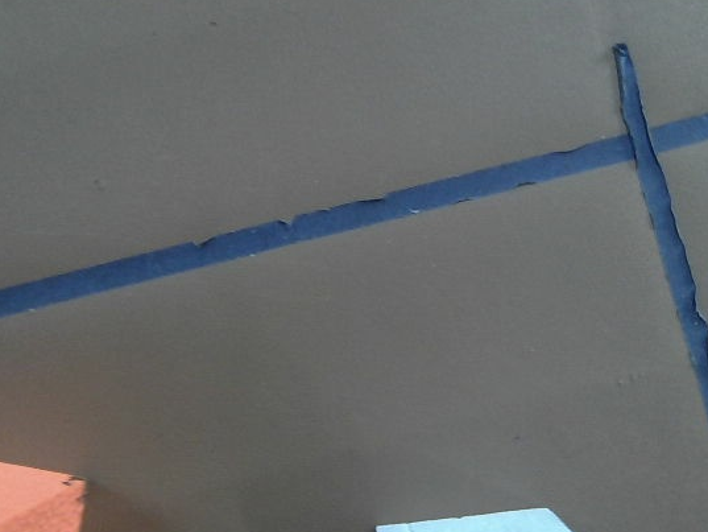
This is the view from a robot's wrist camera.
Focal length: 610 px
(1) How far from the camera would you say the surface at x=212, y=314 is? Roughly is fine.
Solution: 22cm.
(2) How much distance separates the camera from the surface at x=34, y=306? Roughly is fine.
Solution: 22cm.
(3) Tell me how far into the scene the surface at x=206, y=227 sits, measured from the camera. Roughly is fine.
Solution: 22cm.
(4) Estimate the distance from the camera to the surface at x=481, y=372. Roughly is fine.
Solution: 22cm.
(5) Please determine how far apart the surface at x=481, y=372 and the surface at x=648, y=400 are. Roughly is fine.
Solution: 6cm.
